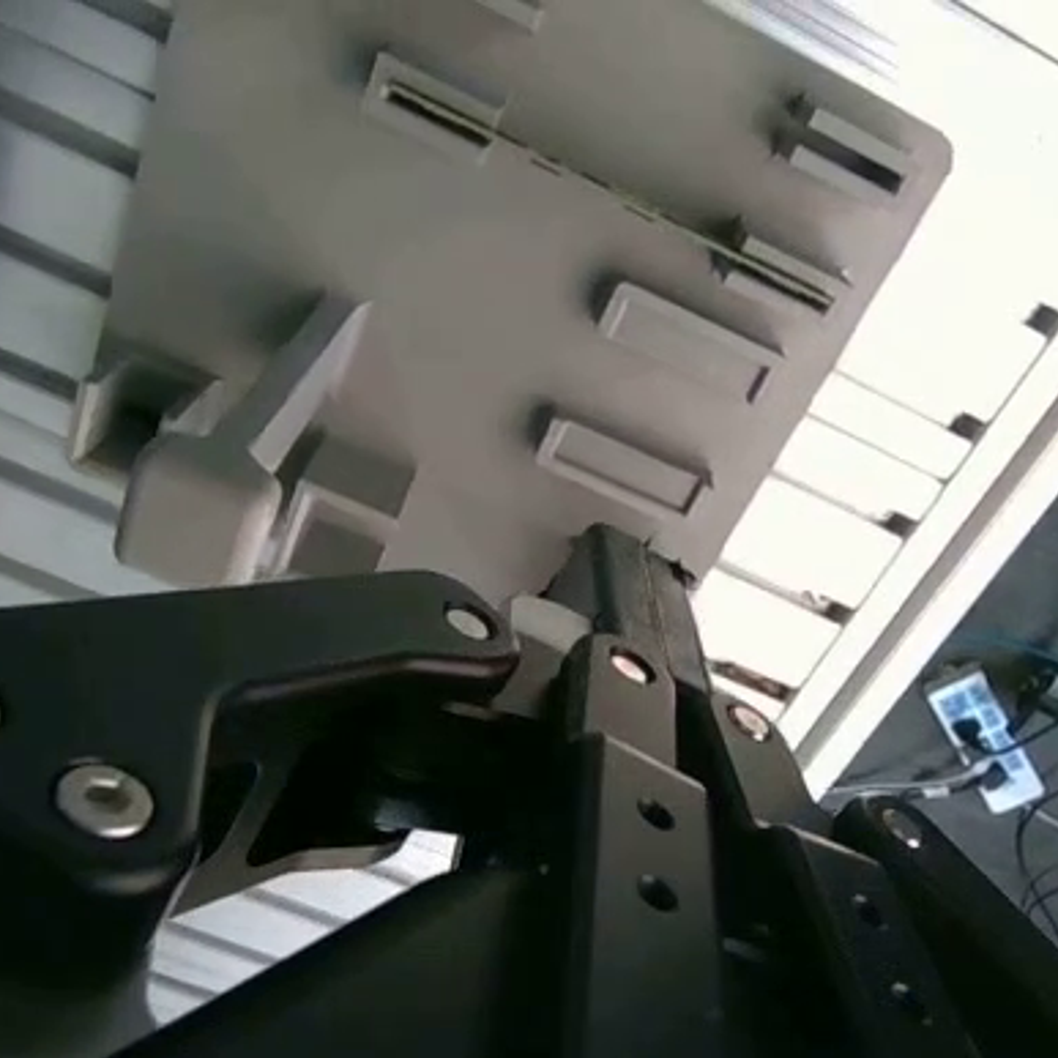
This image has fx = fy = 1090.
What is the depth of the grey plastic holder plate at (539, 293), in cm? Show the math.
True size ≈ 21.6 cm
Edge pixels: (164, 63), (792, 425)
Size in the image = √((792 − 164)² + (425 − 63)²) = 725 px
Distance from the camera = focal length × true size ÷ size in the image = 1090 × 21.6 ÷ 725 = 32.5 cm
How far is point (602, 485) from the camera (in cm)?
35.5
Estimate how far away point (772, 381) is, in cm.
33.4
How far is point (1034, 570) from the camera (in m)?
1.301
